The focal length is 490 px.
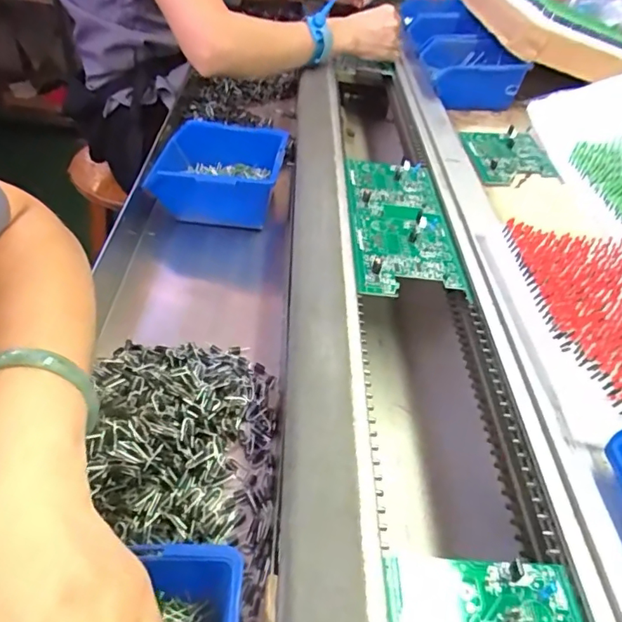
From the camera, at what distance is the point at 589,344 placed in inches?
13.71

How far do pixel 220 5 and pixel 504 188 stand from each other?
39.8 centimetres

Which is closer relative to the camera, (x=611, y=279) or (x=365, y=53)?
(x=611, y=279)

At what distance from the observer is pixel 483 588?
24.5cm

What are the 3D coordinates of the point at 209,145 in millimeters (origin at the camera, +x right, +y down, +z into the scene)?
(-112, -183, 546)

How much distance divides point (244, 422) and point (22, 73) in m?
2.097

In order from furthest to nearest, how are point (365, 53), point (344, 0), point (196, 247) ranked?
point (344, 0)
point (365, 53)
point (196, 247)

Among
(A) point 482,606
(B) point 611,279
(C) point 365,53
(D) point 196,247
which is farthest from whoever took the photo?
(C) point 365,53

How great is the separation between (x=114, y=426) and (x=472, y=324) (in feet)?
0.893

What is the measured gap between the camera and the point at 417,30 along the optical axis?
83.6cm

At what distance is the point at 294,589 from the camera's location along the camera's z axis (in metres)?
0.225

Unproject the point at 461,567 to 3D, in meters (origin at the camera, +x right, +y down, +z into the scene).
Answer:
(0.076, 0.130, 0.251)

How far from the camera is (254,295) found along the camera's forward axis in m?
0.538

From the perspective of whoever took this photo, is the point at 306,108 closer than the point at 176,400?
No

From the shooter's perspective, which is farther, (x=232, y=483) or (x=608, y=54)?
(x=608, y=54)

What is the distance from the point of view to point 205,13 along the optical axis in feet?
1.914

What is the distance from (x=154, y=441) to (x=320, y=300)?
148 millimetres

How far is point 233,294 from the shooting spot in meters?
0.539

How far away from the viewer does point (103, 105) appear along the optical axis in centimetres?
75.3

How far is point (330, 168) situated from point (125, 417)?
0.316 meters

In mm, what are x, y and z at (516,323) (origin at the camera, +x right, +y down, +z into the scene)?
(152, 9, 365)

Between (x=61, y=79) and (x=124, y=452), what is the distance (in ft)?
6.733

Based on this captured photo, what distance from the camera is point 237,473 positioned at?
32.3 cm
